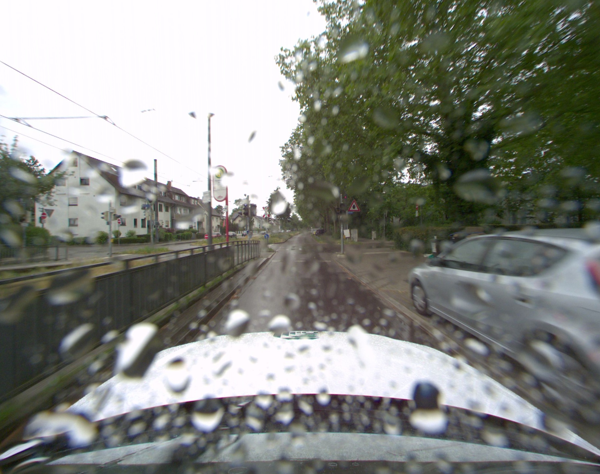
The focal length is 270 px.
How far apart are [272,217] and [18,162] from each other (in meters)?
21.3

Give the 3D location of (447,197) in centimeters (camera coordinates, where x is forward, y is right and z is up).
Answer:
(1369, 727, 192)

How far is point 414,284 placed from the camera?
517cm

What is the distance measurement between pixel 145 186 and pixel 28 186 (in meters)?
28.1

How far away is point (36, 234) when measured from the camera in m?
19.4

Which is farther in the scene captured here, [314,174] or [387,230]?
[314,174]

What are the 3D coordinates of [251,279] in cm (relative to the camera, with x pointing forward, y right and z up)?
(826, -147, -127)

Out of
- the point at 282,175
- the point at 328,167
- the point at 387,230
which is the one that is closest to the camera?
the point at 328,167

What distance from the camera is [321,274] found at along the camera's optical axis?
941 centimetres

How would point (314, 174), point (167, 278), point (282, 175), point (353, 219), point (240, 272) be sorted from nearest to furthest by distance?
1. point (167, 278)
2. point (240, 272)
3. point (314, 174)
4. point (282, 175)
5. point (353, 219)

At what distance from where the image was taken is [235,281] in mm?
7411

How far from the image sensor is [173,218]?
5160 centimetres

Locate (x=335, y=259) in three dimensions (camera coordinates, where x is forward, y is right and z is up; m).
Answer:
(14.14, 1.78, -1.13)

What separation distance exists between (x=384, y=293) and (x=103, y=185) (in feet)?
135

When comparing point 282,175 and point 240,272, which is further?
point 282,175

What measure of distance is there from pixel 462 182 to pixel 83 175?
43546mm

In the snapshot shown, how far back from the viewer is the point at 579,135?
823cm

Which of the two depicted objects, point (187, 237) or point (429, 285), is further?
point (187, 237)

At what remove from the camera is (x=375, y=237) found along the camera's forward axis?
1324 inches

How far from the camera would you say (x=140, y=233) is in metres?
40.3

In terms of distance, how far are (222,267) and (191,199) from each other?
5958 cm

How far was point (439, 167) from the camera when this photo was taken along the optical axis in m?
13.8

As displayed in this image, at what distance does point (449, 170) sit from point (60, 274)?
687 inches
